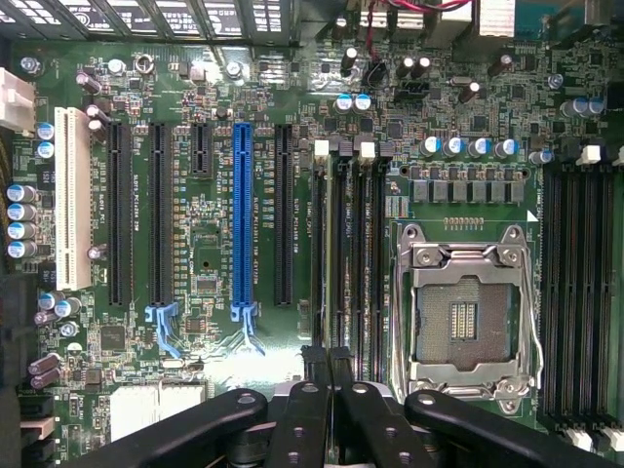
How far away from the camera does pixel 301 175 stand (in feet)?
0.650

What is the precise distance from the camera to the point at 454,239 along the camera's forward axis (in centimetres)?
20.4

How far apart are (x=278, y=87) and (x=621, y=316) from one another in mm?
223

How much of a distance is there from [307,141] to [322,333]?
100 mm

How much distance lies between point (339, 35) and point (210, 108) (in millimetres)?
76

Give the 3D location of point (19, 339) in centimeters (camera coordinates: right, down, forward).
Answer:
(-13.6, 4.7, 17.7)

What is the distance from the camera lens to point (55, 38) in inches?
7.43

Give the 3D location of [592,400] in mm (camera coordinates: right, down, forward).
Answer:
(154, 89, 208)

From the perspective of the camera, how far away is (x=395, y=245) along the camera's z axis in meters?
0.202

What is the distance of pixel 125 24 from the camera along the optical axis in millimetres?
179

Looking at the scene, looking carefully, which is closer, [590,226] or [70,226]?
[70,226]

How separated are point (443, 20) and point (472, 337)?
0.157 metres

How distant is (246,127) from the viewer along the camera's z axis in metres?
0.189

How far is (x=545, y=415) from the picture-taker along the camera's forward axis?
207 millimetres

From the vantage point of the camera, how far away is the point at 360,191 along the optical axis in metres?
0.199

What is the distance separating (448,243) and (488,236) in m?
0.023

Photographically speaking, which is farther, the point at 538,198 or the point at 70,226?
the point at 538,198

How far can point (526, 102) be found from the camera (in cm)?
20.5

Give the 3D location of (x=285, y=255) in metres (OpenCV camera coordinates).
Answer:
(-0.013, 0.009, 0.197)

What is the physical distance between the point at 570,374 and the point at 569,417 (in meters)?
0.023
